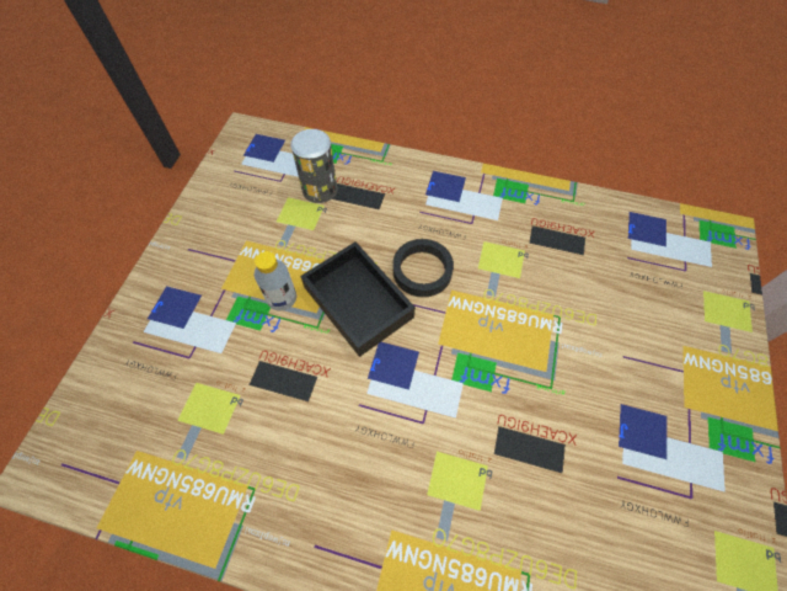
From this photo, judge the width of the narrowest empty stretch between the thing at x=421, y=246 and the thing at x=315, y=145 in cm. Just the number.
17.3

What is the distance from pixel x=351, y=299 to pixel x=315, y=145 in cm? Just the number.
25.9

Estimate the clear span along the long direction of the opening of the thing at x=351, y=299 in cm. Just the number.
14.2

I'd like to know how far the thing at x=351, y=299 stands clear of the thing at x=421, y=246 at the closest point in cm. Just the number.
1.6

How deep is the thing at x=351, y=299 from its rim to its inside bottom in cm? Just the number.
3.1

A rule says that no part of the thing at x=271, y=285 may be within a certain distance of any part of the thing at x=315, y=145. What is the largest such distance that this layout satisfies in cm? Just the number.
17.3

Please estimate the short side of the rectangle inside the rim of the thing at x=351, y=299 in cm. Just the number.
9.5

